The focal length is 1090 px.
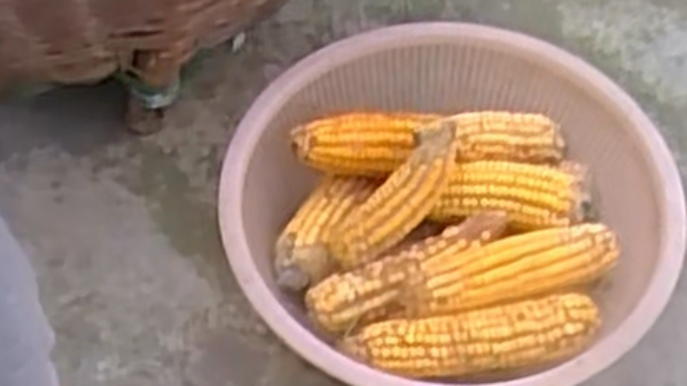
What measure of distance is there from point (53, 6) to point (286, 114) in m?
0.179

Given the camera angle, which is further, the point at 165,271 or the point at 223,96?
the point at 223,96

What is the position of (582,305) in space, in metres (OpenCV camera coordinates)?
(0.147, 0.069, 0.685)

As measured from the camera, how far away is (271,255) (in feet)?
2.437

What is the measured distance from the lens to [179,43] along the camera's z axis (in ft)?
2.433

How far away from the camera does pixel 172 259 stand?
2.569 feet

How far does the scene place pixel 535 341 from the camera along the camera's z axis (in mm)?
673

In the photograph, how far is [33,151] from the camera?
82.4 cm

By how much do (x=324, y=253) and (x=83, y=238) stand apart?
0.187 meters

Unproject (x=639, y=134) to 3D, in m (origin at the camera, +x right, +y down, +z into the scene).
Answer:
(0.191, -0.037, 0.725)

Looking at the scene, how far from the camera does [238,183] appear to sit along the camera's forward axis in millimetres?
700

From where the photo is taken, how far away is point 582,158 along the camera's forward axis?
2.505 feet

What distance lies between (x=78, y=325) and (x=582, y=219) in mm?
350

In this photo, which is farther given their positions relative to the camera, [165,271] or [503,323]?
[165,271]

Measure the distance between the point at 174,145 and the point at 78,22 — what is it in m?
0.169

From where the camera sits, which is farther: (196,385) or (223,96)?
(223,96)

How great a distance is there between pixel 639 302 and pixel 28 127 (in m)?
0.472

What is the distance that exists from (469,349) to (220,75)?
321mm

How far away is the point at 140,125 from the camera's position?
826 millimetres

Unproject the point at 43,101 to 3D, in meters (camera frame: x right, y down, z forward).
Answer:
(-0.236, -0.072, 0.848)

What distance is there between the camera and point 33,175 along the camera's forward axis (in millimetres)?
812

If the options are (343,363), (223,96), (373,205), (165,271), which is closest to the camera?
(343,363)

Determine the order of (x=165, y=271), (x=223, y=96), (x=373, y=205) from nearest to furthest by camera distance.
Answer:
1. (x=373, y=205)
2. (x=165, y=271)
3. (x=223, y=96)
